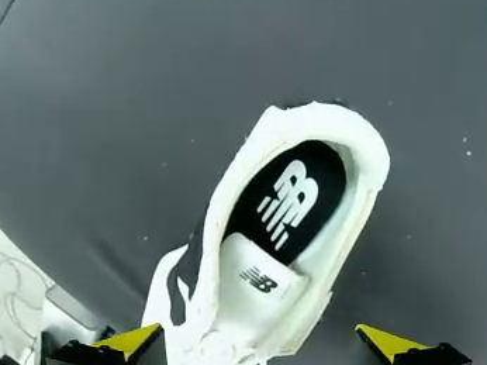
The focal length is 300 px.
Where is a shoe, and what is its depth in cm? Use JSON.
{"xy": [238, 296], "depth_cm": 17.0}
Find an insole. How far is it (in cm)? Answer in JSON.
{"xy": [292, 198], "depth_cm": 19.3}
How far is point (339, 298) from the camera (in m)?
0.265
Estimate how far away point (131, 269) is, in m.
0.259
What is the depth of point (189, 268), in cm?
18.4
